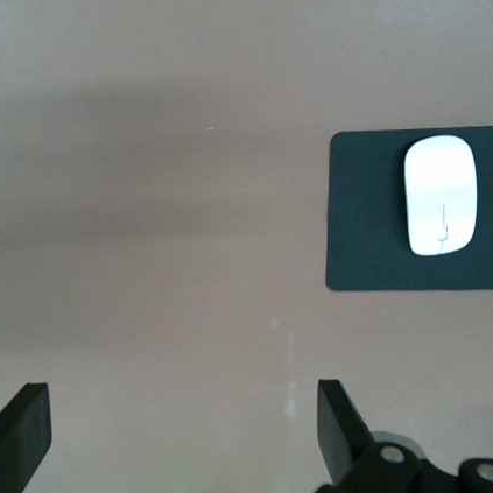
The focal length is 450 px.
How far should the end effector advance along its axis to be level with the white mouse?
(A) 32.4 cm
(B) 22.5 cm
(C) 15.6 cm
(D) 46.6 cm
B
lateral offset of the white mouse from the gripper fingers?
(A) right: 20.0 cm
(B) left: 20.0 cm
A
